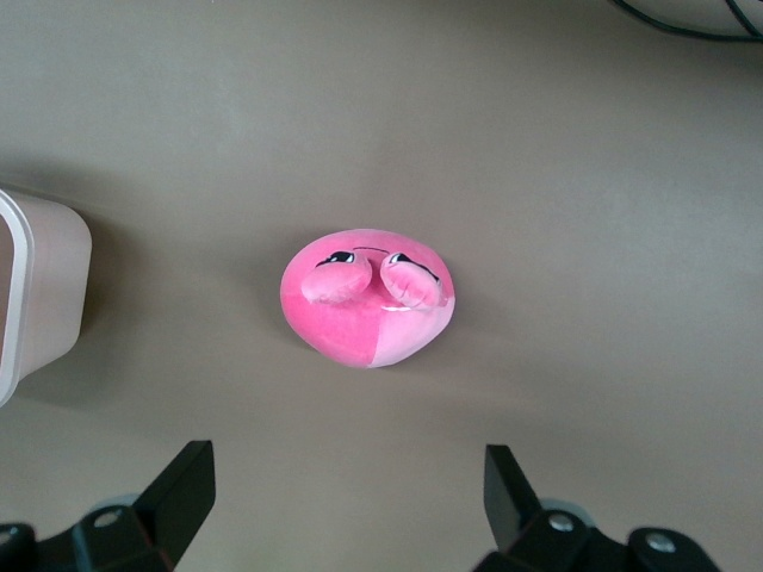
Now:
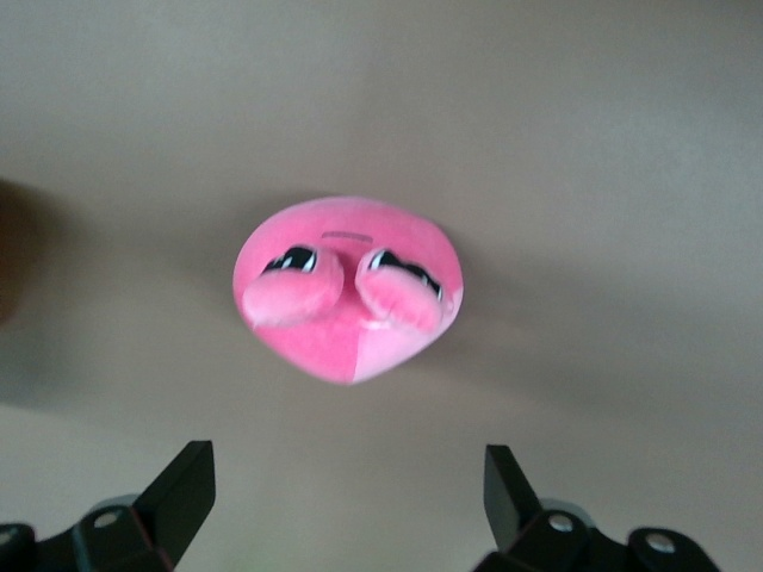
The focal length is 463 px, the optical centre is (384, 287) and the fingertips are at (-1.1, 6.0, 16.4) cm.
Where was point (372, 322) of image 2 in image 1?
[390, 307]
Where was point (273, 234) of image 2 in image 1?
[316, 250]
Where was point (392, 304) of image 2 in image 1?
[406, 284]
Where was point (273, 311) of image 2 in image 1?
[326, 288]
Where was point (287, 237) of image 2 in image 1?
[329, 249]
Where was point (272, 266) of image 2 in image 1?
[323, 262]
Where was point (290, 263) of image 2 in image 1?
[336, 259]
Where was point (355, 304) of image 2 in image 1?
[378, 294]
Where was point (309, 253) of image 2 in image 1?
[348, 254]
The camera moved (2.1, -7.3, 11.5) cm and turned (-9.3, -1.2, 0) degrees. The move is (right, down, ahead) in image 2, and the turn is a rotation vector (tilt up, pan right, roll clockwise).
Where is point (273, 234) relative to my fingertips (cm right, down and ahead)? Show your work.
In image 1: (316, 250)
Lens distortion: small
Corrected for the turn = (316, 250) rotated by (9.3, 1.2, 0) degrees = (324, 173)
Disparity in y = 173 − 234 = -61 px
Pixels from centre = 173 − 287 = -114 px
Depth = (focal length × move down − pixels from centre × move ahead) / disparity = (463 × (-7.3) − (-114) × 11.5) / (-61) = (-3379.9 − (-1311)) / (-61) = -2068.9 / (-61) = 33.9 cm
Right of the camera = (x − centre x) × depth / focal length = (273 − 384) × 33.9 / 463 = -8.1 cm
Down from the camera = (y − centre y) × depth / focal length = (234 − 287) × 33.9 / 463 = -3.9 cm
From the fingertips = (right, down, depth) − fingertips = (-8.1, -3.9, 33.9) − (-1.1, 6.0, 16.4) = (-7.0, -9.9, 17.5) cm
Between the fingers? no
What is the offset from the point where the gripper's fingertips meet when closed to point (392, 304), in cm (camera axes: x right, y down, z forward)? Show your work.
In image 1: (406, 284)
Lens distortion: small
Corrected for the turn = (406, 284) rotated by (9.3, 1.2, 0) degrees = (416, 208)
Disparity in y = 208 − 304 = -96 px
Pixels from centre = 208 − 287 = -79 px
Depth = (focal length × move down − pixels from centre × move ahead) / disparity = (463 × (-7.3) − (-79) × 11.5) / (-96) = (-3379.9 − (-908.5)) / (-96) = -2471.4 / (-96) = 25.7 cm
Right of the camera = (x − centre x) × depth / focal length = (392 − 384) × 25.7 / 463 = 0.4 cm
Down from the camera = (y − centre y) × depth / focal length = (304 − 287) × 25.7 / 463 = 0.9 cm
From the fingertips = (right, down, depth) − fingertips = (0.4, 0.9, 25.7) − (-1.1, 6.0, 16.4) = (1.5, -5.1, 9.3) cm
Between the fingers? no
